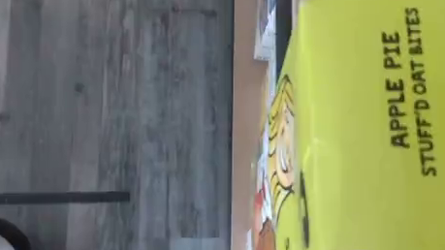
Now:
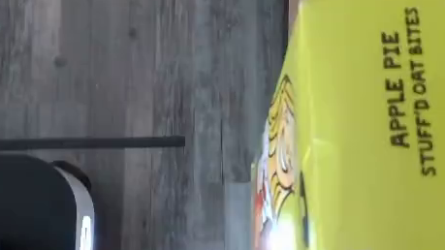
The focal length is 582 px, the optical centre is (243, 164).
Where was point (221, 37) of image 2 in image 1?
[169, 91]
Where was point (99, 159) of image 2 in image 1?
[41, 215]
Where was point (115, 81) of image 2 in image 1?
[60, 136]
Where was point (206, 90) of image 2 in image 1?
[153, 144]
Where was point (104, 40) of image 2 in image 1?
[50, 94]
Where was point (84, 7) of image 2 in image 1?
[31, 62]
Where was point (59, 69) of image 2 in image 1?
[3, 123]
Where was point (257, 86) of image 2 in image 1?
[204, 140]
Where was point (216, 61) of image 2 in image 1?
[163, 115]
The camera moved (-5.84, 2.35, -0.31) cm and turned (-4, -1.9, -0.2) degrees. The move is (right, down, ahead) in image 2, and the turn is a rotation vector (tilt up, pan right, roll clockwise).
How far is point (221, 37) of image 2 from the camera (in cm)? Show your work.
Same point in image 1: (169, 91)
Lens distortion: small
Corrected for the turn = (169, 91) rotated by (4, 1.9, 0.2) degrees = (188, 49)
Disparity in x = 188 - 221 = -33 px
Pixels from centre = 188 - 243 = -55 px
Depth = (focal length * move right - pixels from centre * move ahead) / disparity = (582 * (-5.84) - (-55) * (-0.31)) / (-33) = (-3398.88 - 17.05) / (-33) = -3415.93 / (-33) = 103.5 cm
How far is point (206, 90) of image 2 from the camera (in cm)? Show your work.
Same point in image 1: (153, 144)
Lens distortion: small
Corrected for the turn = (153, 144) rotated by (4, 1.9, 0.2) degrees = (172, 103)
Disparity in x = 172 - 206 = -34 px
Pixels from centre = 172 - 243 = -71 px
Depth = (focal length * move right - pixels from centre * move ahead) / disparity = (582 * (-5.84) - (-71) * (-0.31)) / (-34) = (-3398.88 - 22.01) / (-34) = -3420.89 / (-34) = 100.6 cm
